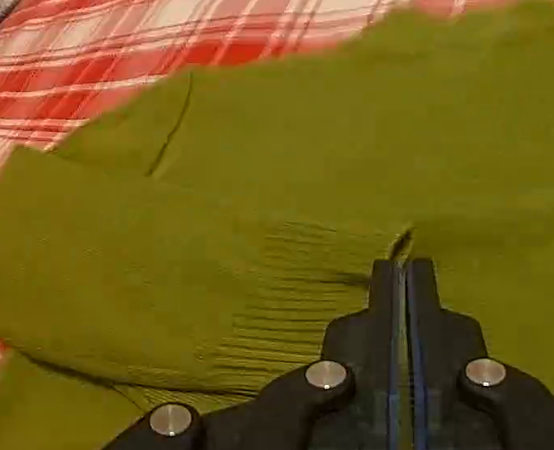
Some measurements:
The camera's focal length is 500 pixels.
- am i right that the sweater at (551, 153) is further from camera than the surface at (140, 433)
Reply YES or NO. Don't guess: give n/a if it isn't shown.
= YES
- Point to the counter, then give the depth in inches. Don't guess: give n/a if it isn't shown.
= n/a
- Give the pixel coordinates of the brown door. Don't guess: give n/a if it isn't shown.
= n/a
